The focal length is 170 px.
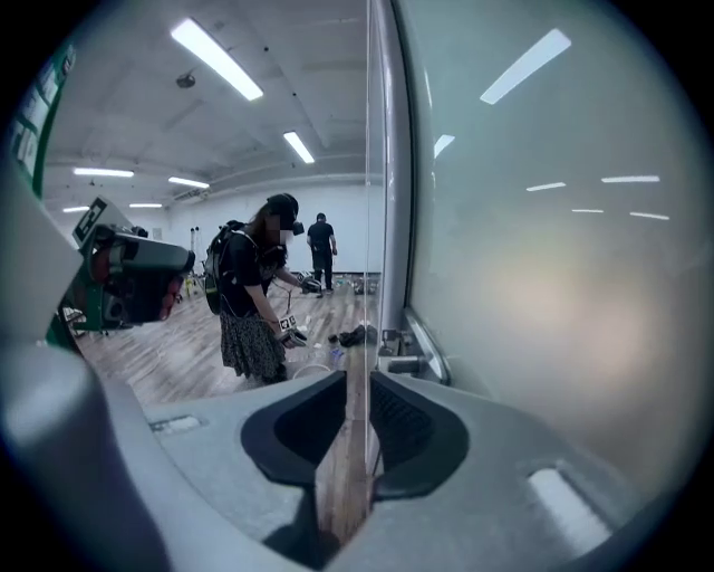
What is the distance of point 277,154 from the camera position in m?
3.166

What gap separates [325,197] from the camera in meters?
3.972

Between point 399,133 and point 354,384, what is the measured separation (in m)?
1.552

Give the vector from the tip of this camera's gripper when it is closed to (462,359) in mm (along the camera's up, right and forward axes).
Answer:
(-11, 98, 22)

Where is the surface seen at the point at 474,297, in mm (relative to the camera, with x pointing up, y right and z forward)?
(-9, 91, 117)

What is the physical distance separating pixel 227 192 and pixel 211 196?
0.506 m

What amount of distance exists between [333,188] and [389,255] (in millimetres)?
4452

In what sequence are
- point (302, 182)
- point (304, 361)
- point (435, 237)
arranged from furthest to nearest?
1. point (302, 182)
2. point (304, 361)
3. point (435, 237)

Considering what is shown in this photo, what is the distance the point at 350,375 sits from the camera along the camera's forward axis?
4.626 feet

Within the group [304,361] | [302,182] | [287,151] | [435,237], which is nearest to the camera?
[435,237]

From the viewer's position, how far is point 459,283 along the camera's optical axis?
141 millimetres

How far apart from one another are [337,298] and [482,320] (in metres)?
3.014

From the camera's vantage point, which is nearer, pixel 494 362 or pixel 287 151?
pixel 494 362

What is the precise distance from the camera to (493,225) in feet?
0.300

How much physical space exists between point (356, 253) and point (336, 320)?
2460mm

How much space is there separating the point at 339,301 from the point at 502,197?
9.609 ft

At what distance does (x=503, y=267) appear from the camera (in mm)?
85

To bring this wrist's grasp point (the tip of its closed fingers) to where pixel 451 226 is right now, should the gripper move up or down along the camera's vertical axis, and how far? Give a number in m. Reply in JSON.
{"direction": "up", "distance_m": 0.113}

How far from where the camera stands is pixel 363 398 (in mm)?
1191

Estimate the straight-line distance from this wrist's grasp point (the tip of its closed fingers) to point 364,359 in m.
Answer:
1.656

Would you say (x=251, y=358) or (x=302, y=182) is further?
(x=302, y=182)

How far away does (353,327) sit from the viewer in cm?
215.9

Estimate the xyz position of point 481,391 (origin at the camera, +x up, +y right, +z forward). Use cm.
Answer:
(-7.8, 9.1, 9.7)

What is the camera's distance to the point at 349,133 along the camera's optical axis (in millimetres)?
2880

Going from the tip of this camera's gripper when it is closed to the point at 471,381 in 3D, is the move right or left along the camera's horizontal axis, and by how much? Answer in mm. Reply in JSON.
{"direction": "right", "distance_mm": 98}

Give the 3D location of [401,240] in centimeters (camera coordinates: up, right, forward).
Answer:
(7.6, 7.0, 26.9)

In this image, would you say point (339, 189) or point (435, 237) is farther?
point (339, 189)
